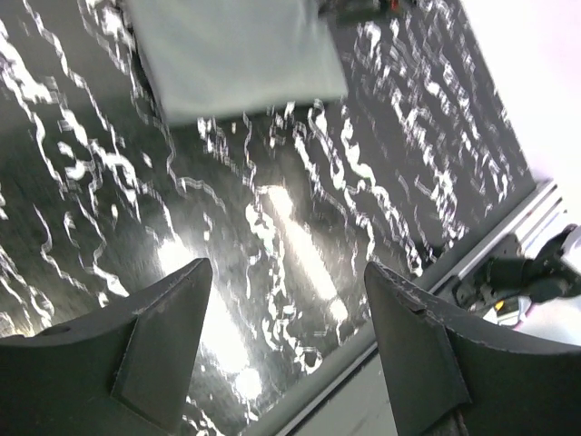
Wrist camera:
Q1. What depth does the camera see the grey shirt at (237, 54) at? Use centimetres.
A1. I'd say 37.8 centimetres.

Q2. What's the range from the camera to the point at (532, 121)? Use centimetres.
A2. 70.2 centimetres from the camera.

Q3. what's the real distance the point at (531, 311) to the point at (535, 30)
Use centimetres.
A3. Looks like 49.9 centimetres.

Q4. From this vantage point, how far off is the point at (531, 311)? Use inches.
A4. It's 24.7 inches away.

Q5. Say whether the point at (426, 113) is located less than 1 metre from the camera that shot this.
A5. yep

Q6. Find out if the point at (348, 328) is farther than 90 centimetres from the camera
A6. nope

